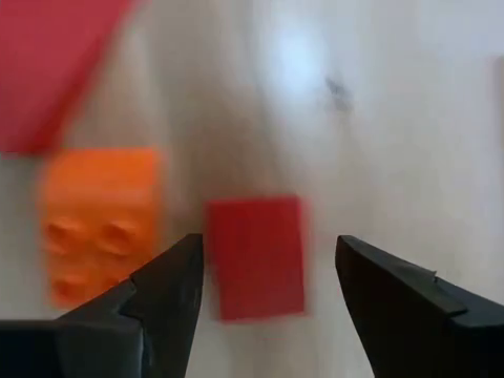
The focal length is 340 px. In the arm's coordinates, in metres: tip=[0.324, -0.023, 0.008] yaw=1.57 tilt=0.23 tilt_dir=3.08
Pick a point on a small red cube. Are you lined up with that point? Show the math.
Small red cube: at (255, 255)
Going straight down, the gripper lands at: (274, 249)
Gap right in the picture ≈ -0.006 m
Gap up in the picture ≈ -0.001 m
Picture right, in the arm's axes = (cos(yaw), sin(yaw)) = (cos(1.57), sin(1.57)) = (0.001, 1.000)
Picture up, in the arm's axes = (-sin(yaw), cos(yaw)) = (-1.000, 0.001)
Move = gap right × picture right + gap up × picture up = -0.006 × (0.001, 1.000) + (-0.001) × (-1.000, 0.001) = (0.001, -0.006) m
New position = tip + move = (0.324, -0.023) + (0.001, -0.006) = (0.325, -0.029) m
Length of the move = √(0.001² + (-0.006)²) = 0.006 m
Lined up (within 0.02 m)? 0.006 < 0.02, so yes
